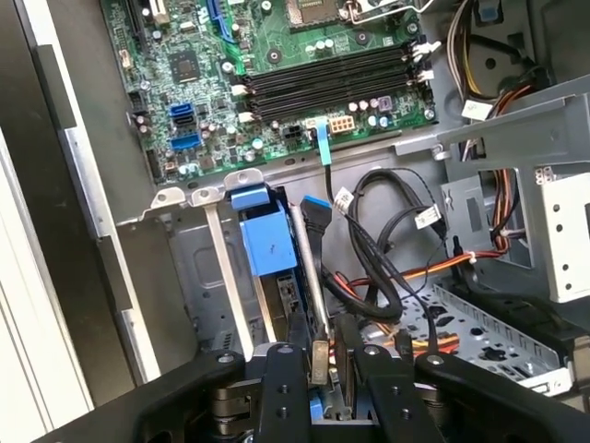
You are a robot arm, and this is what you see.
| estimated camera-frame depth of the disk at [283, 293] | 17 centimetres. |
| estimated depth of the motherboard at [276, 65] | 29 centimetres. |
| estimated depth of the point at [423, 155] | 33 centimetres. |
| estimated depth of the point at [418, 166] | 33 centimetres. |
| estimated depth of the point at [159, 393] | 9 centimetres. |
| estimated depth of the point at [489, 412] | 9 centimetres. |
